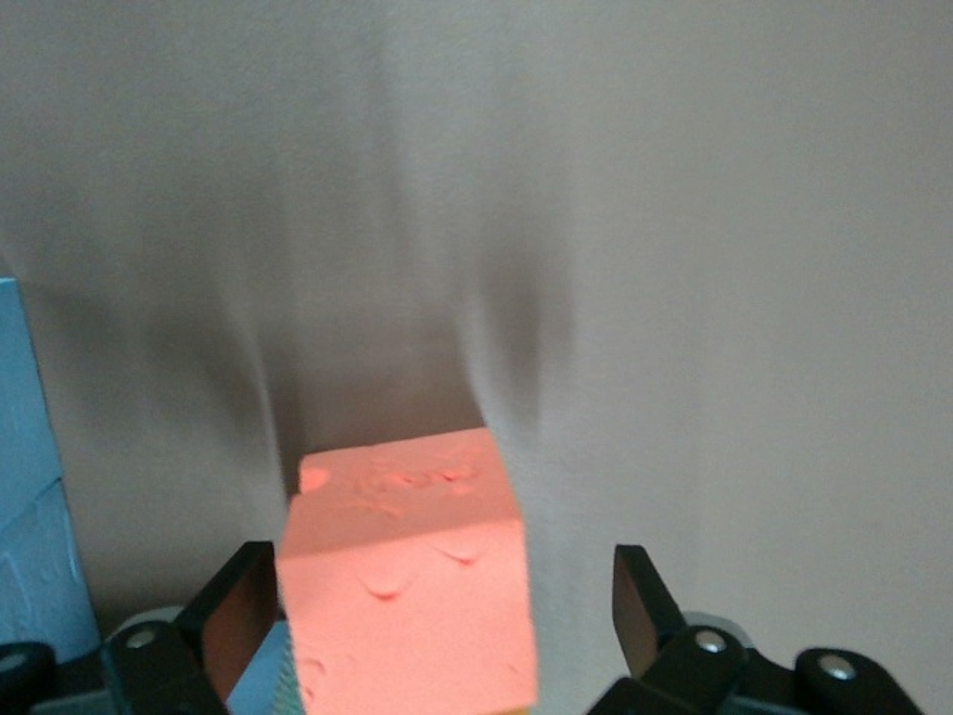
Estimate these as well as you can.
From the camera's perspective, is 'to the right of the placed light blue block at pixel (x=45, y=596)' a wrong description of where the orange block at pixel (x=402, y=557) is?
no
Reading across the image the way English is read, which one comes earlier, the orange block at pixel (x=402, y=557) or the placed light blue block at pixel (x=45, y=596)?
the placed light blue block
